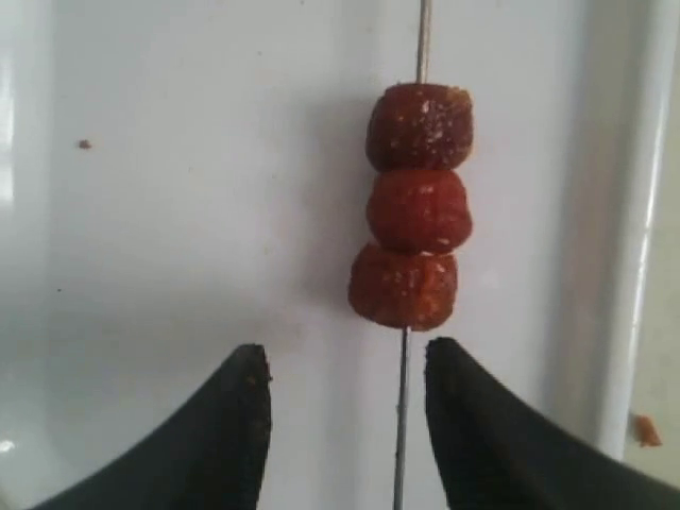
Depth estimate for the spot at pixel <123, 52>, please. Somewhere near 16.2cm.
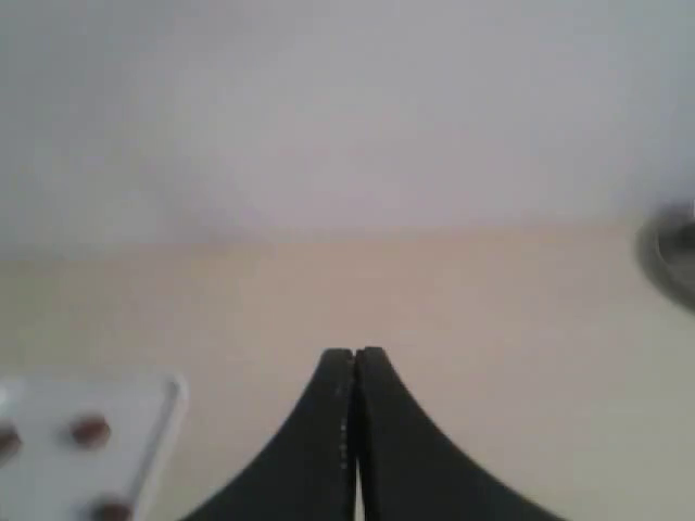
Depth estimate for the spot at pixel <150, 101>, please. Somewhere near 52.3cm.
